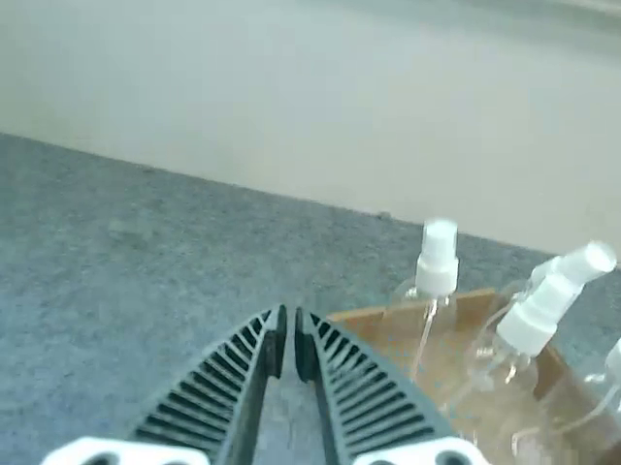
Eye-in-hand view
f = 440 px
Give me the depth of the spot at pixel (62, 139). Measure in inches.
Roughly 19.3 inches from the viewpoint.
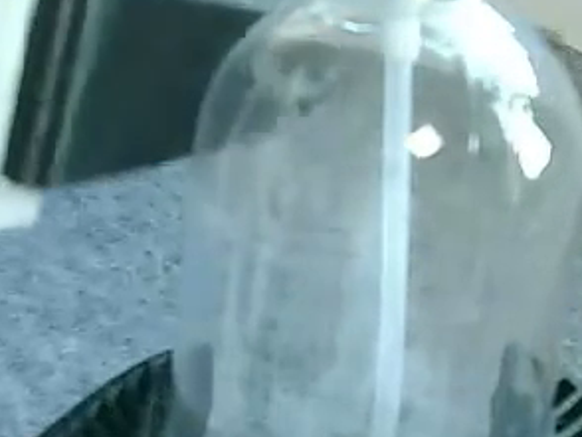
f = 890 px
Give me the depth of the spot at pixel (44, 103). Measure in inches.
Roughly 3.8 inches from the viewpoint.
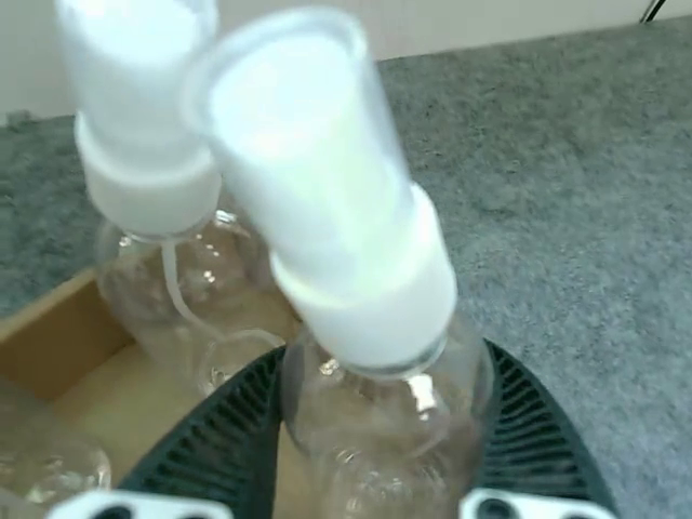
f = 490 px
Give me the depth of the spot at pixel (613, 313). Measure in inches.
Roughly 7.9 inches from the viewpoint.
